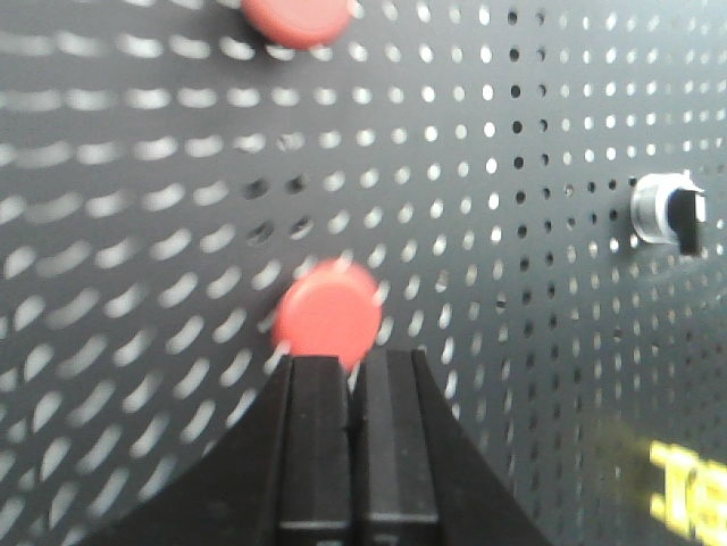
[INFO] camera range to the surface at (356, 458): 8.4 cm
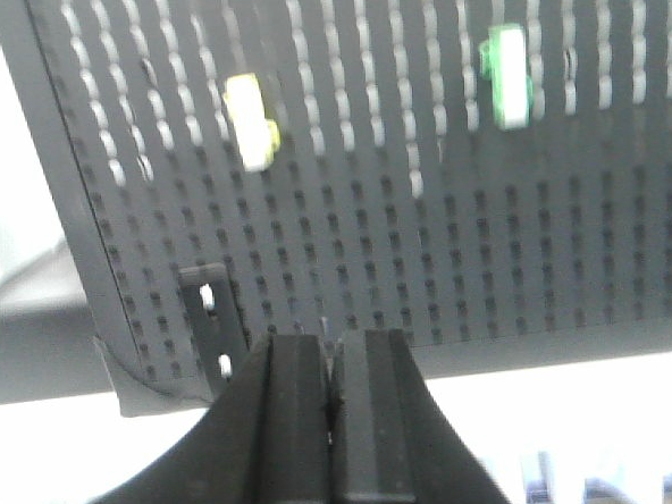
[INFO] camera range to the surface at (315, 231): 31.2 cm
